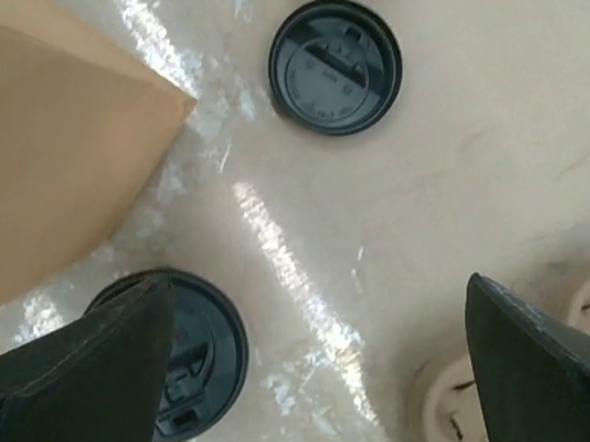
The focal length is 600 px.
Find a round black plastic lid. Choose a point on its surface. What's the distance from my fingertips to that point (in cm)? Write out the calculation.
Where the fingertips would meet: at (319, 290), depth: about 14.9 cm
Round black plastic lid: at (334, 60), depth: about 41.7 cm
Ahead = object depth - fingertip depth = 41.7 - 14.9 = 26.8 cm
Right of the fingertips: about 0.8 cm
Down from the fingertips: about -12.8 cm
Straight-line distance = sqrt(ahead^2 + right^2 + down^2) = sqrt(26.8^2 + 0.8^2 + (-12.8)^2) = 29.7 cm
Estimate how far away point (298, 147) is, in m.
0.418
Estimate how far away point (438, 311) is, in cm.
43.1
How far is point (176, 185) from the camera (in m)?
0.402
